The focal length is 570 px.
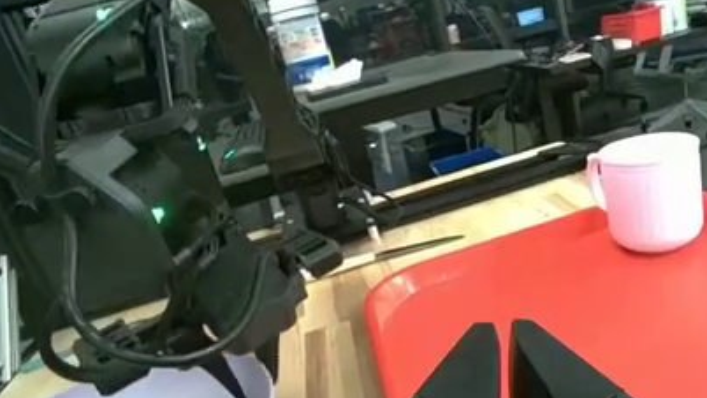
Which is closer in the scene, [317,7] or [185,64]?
[185,64]

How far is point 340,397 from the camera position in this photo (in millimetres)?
428

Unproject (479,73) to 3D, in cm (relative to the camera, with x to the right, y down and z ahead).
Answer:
(25.9, -25.7, 116.6)

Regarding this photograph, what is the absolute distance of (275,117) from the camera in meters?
0.672

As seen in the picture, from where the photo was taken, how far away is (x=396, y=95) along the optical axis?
113.0 centimetres

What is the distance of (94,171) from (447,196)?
573mm

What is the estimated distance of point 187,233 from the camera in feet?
1.128

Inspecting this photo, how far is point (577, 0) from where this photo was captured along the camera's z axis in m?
3.571

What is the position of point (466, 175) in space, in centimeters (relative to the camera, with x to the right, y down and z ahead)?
(18.0, -3.7, 88.9)

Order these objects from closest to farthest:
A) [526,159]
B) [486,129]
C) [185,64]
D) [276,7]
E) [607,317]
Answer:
[185,64] < [607,317] < [526,159] < [276,7] < [486,129]

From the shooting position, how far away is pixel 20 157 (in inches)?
28.28

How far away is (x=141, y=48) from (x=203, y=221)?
100mm

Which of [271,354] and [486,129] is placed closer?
[271,354]

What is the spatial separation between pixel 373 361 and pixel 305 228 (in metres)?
0.323

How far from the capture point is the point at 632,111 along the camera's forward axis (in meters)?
3.792

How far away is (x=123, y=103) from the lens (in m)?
0.338

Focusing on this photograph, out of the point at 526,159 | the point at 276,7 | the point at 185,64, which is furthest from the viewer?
the point at 276,7

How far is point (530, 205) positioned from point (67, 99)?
53.3cm

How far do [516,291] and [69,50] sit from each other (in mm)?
370

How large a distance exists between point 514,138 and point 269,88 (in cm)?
304.9

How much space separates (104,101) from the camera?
338 mm

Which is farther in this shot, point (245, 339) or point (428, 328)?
point (428, 328)

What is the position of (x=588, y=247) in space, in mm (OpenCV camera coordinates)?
(229, 47, 529)
